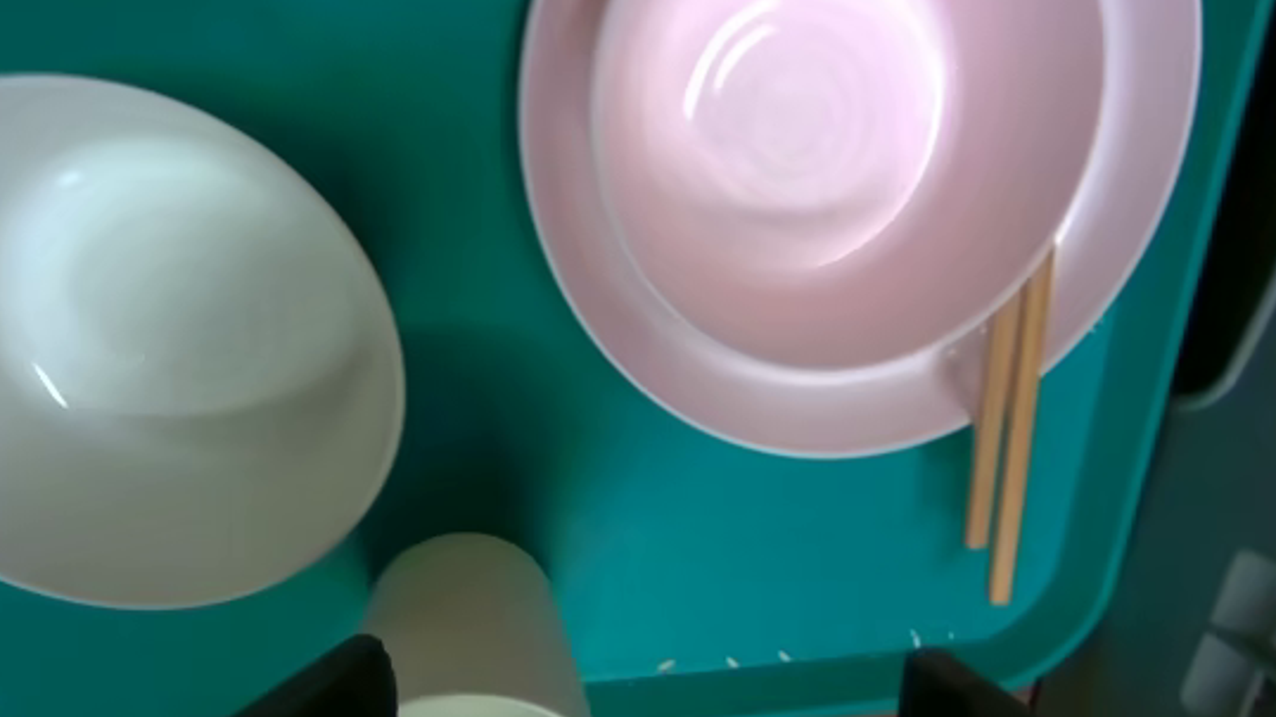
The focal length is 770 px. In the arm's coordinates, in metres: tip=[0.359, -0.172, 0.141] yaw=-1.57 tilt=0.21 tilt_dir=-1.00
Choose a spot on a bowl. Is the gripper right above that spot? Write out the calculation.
Bowl: pixel (845, 117)
Spot straight below the gripper: (561, 355)
Error right in the image ≈ 0.080 m
Error up in the image ≈ 0.068 m
Image right, in the arm's axes = (cos(yaw), sin(yaw)) = (cos(-1.57), sin(-1.57)) = (0.001, -1.000)
Image up, in the arm's axes = (-sin(yaw), cos(yaw)) = (1.000, 0.001)
Move = error right * image right + error up * image up = 0.080 * (0.001, -1.000) + 0.068 * (1.000, 0.001) = (0.068, -0.080) m
Target = tip + move = (0.359, -0.172) + (0.068, -0.080) = (0.427, -0.252) m
Distance to move = sqrt(0.068^2 + (-0.080)^2) = 0.105 m
Lined up (within 0.02 m)? 0.105 >= 0.02, so no
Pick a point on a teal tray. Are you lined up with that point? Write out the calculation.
Teal tray: pixel (738, 559)
Spot straight below the gripper: (561, 355)
Error right in the image ≈ 0.059 m
Error up in the image ≈ -0.076 m
Image right, in the arm's axes = (cos(yaw), sin(yaw)) = (cos(-1.57), sin(-1.57)) = (0.001, -1.000)
Image up, in the arm's axes = (-sin(yaw), cos(yaw)) = (1.000, 0.001)
Move = error right * image right + error up * image up = 0.059 * (0.001, -1.000) + (-0.076) * (1.000, 0.001) = (-0.076, -0.059) m
Target = tip + move = (0.359, -0.172) + (-0.076, -0.059) = (0.283, -0.231) m
Distance to move = sqrt((-0.076)^2 + (-0.059)^2) = 0.096 m
Lined up (within 0.02 m)? 0.096 >= 0.02, so no
